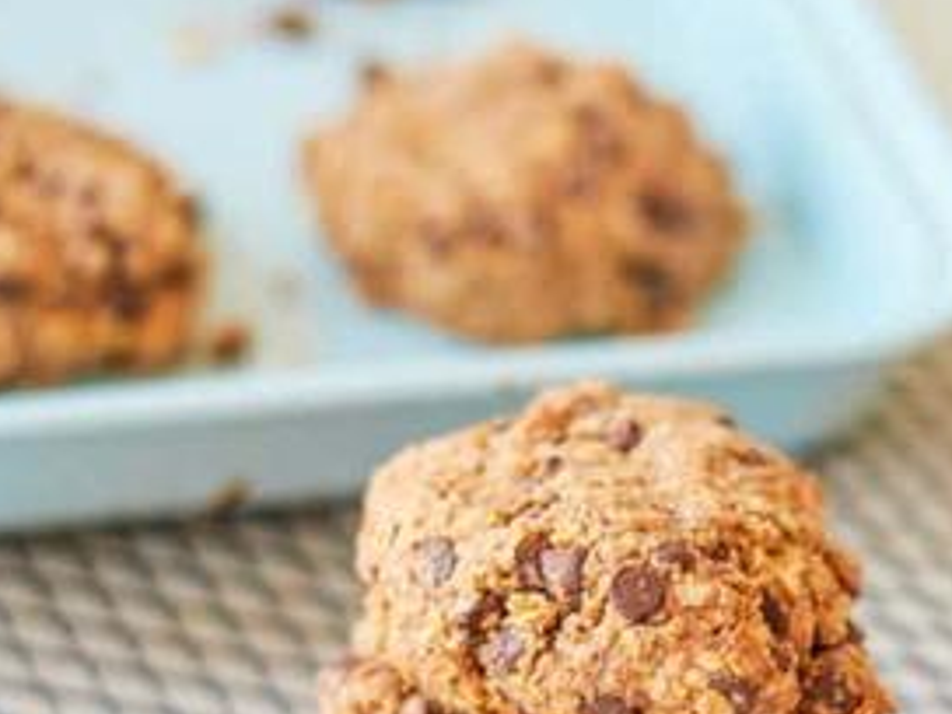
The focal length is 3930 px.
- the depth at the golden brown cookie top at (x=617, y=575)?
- 44.7 centimetres
